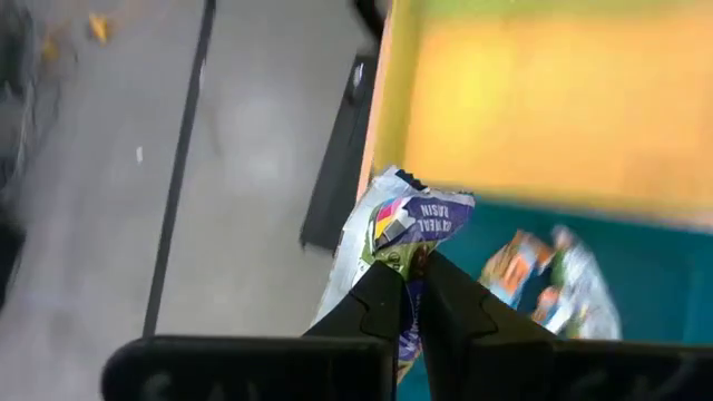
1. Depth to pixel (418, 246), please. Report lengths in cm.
9.5 cm
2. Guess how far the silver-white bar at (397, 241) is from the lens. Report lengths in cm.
9.4 cm
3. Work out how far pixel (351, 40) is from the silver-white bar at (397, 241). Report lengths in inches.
57.0 in
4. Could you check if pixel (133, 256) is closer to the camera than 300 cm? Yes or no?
Yes
